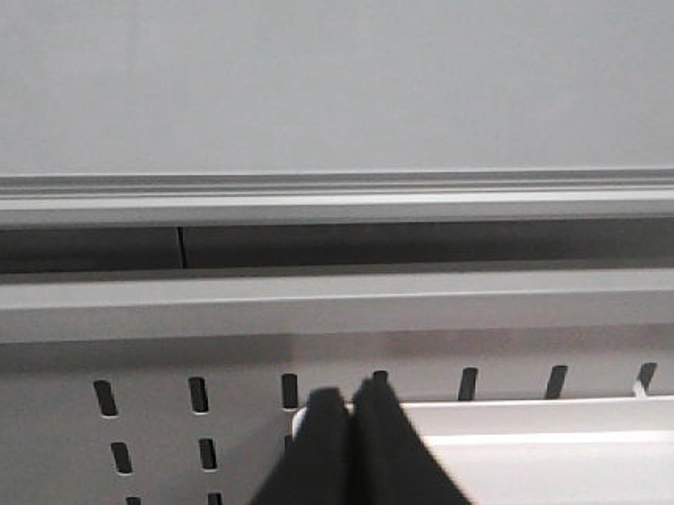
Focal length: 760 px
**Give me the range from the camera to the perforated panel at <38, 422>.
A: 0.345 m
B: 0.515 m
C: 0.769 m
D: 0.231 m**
A

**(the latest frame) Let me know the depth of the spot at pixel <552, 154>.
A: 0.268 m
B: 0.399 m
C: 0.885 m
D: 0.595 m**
A

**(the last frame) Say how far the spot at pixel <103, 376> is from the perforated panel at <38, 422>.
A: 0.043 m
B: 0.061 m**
A

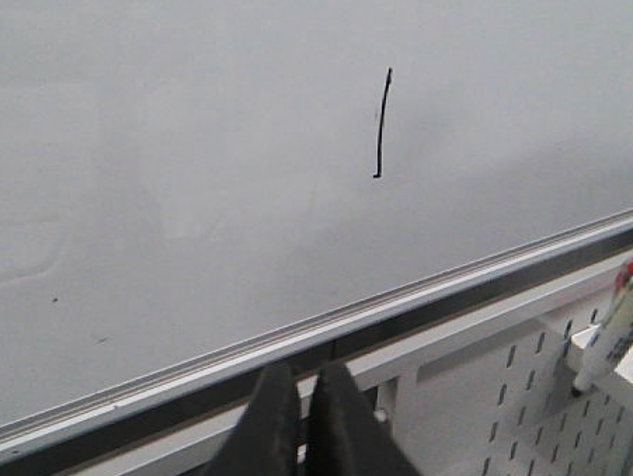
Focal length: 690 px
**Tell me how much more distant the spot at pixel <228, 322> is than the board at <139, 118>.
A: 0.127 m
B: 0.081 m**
B

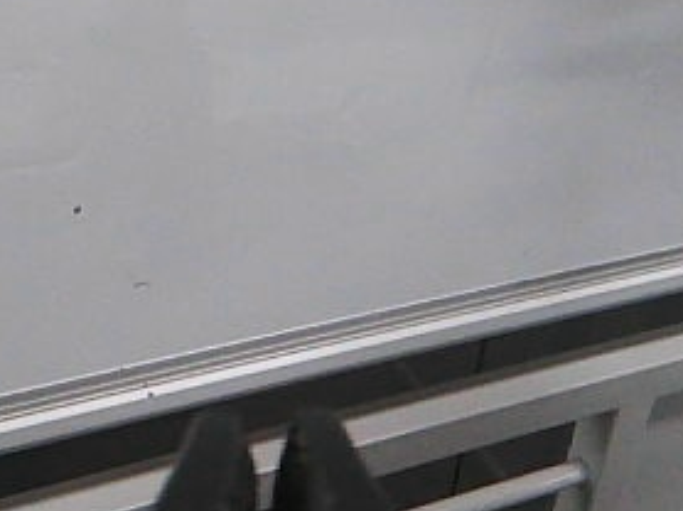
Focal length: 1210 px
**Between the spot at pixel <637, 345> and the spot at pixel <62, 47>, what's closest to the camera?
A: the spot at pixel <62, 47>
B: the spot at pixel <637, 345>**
A

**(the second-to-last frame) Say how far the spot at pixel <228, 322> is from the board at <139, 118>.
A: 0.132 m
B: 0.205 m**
A

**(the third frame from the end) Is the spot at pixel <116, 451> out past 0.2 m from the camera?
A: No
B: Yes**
B

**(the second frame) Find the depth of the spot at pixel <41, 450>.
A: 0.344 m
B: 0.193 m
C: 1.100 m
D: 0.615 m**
A

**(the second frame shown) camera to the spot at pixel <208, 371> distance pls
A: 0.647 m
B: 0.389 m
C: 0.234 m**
B

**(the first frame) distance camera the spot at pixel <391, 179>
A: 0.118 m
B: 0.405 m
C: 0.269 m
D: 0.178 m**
C

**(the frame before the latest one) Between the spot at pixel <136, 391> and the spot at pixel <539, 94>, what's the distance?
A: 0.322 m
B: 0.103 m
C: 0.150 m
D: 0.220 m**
A

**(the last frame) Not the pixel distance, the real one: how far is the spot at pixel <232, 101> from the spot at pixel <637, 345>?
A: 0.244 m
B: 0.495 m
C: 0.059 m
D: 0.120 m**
A

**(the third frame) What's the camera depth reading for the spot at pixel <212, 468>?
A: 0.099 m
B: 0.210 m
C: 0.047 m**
A

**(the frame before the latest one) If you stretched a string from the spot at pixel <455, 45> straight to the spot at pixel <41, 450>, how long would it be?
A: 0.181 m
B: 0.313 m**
B

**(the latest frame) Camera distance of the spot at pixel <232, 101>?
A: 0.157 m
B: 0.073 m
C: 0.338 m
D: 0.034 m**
C

